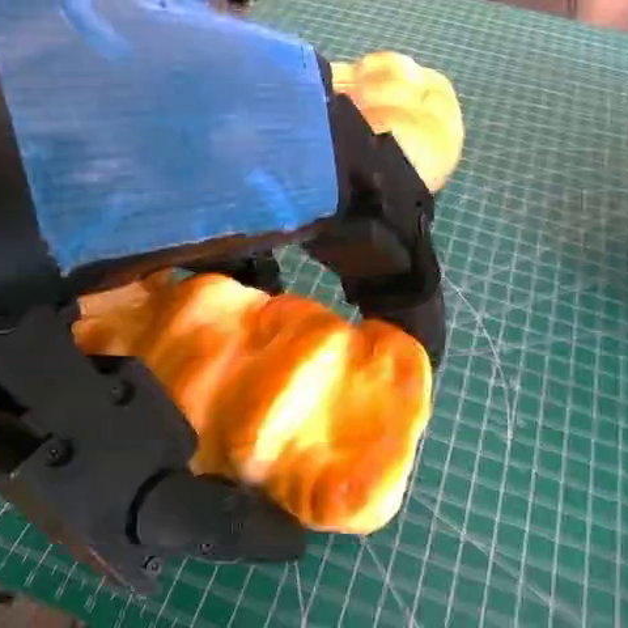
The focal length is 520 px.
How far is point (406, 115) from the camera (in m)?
0.205
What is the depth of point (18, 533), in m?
0.150
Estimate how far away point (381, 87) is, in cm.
20.7
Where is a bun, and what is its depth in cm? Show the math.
Location: (411, 111)
Edge pixels: (364, 55), (460, 157)
Size in the image = sqrt((460 - 364)**2 + (157 - 55)**2) = 140 px
Physical size ~ 6.0 cm
Distance from the camera = focal length * physical size / size in the image = 520 * 6.0 / 140 = 22.3 cm
